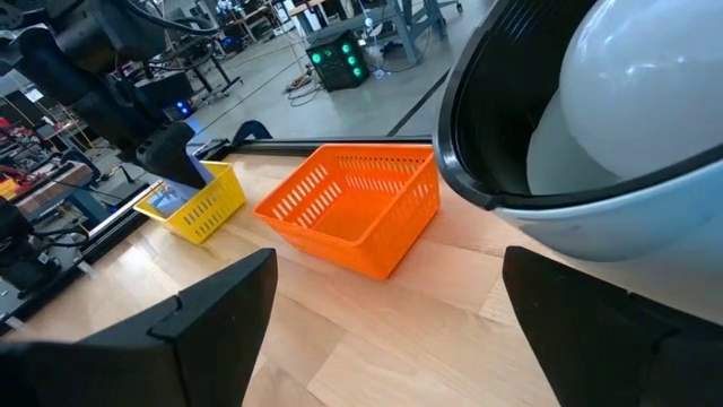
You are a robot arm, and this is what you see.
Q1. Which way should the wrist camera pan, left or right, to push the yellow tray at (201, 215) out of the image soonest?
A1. right

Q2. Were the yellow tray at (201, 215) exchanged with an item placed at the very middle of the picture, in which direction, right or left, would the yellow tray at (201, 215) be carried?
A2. right

